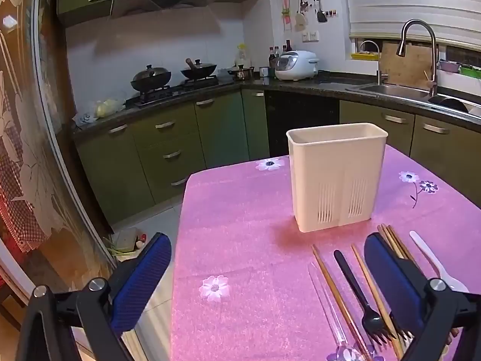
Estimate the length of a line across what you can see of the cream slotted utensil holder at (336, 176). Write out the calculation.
Actual size ~ 16.4 cm
Edges: (336, 124), (344, 225)
Apparent size = sqrt((344 - 336)**2 + (225 - 124)**2) = 101 px
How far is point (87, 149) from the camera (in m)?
1.131
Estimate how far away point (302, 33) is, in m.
1.716
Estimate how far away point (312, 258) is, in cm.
31.9
